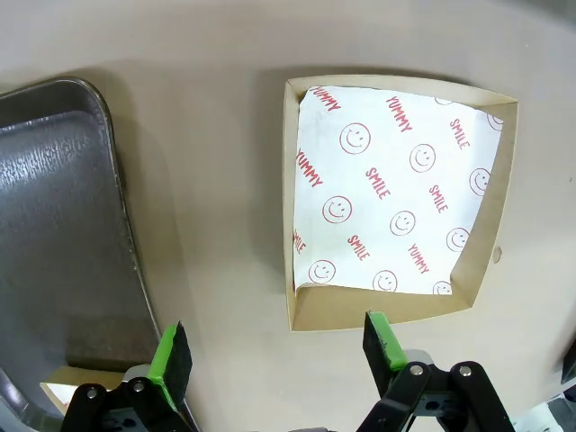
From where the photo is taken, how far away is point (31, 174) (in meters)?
0.167

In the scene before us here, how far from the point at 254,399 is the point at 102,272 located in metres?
0.177

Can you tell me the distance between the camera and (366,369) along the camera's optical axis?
0.265 m

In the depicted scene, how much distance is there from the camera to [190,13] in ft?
0.472

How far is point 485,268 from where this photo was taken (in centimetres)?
18.9

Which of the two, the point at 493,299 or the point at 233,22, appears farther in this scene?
the point at 493,299

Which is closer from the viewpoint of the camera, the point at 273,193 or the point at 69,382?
the point at 273,193

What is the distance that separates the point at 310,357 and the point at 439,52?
0.241 metres

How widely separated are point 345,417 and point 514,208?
26.0 centimetres

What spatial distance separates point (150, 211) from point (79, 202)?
48mm

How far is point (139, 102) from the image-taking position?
6.35 inches

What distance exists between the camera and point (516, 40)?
0.512ft

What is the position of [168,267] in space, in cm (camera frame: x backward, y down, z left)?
(-20.6, 3.0, 7.5)

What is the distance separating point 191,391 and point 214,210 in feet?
0.598

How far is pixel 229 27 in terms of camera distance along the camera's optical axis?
14.9 cm

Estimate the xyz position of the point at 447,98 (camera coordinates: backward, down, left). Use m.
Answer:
(-0.159, -0.070, -0.093)

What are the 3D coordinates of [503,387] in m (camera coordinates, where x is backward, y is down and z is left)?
(-0.323, 0.219, -0.294)

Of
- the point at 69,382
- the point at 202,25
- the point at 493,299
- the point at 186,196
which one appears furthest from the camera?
the point at 493,299

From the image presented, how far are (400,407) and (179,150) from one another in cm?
16.2

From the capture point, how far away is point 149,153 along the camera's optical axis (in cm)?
17.4

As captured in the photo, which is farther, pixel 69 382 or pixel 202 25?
pixel 69 382

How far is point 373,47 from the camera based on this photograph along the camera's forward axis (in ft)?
0.521

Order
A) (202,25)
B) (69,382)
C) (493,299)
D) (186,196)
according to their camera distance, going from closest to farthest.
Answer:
1. (202,25)
2. (186,196)
3. (69,382)
4. (493,299)
